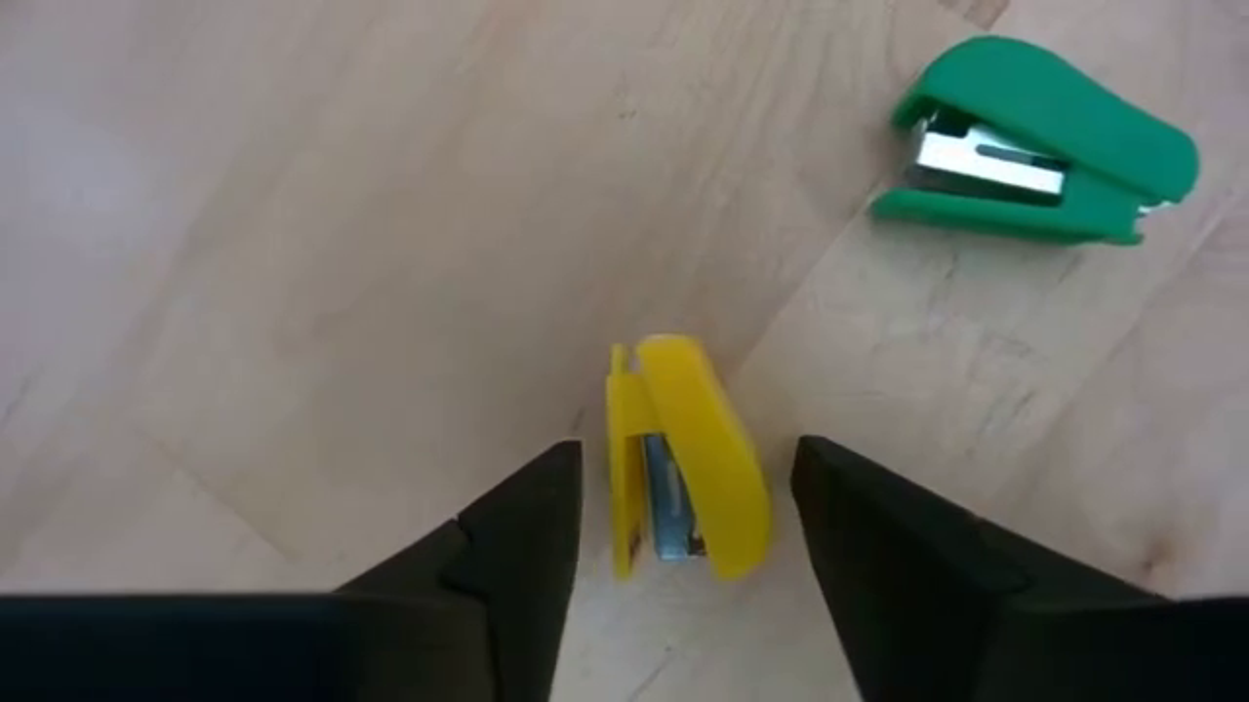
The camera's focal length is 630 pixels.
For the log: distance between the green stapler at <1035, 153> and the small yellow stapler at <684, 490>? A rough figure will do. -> About 3 in.
